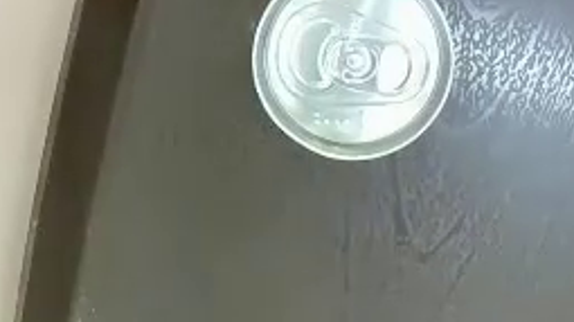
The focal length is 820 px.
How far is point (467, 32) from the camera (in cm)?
32.4
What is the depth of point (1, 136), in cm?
33.2
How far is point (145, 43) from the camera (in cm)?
32.2
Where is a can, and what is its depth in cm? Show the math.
Position in the image: (354, 39)
Endpoints: (253, 60), (451, 60)
Size in pixels = 451 - 253 = 198 px
True size: about 5.1 cm
Distance = focal length * true size / size in pixels = 820 * 5.1 / 198 = 21.1 cm
